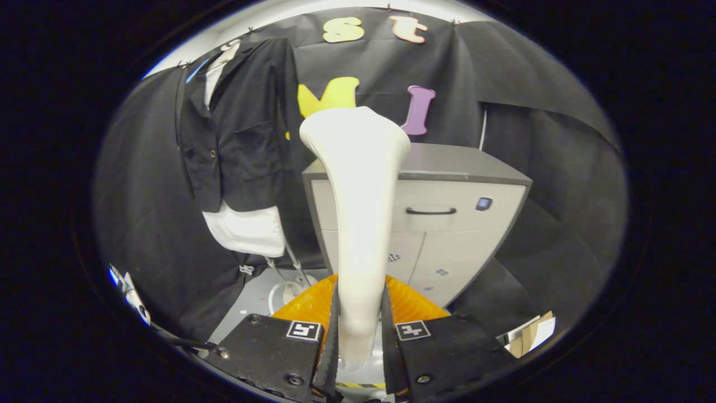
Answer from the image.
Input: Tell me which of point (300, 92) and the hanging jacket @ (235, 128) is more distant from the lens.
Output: point (300, 92)
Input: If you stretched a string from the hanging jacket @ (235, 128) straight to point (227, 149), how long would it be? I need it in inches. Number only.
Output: 2.6
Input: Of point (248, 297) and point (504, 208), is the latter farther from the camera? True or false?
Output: false
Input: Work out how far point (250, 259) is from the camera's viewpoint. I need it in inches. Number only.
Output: 51.3
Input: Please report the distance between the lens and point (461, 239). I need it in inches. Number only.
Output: 15.8
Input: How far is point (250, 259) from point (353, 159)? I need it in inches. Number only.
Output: 65.7
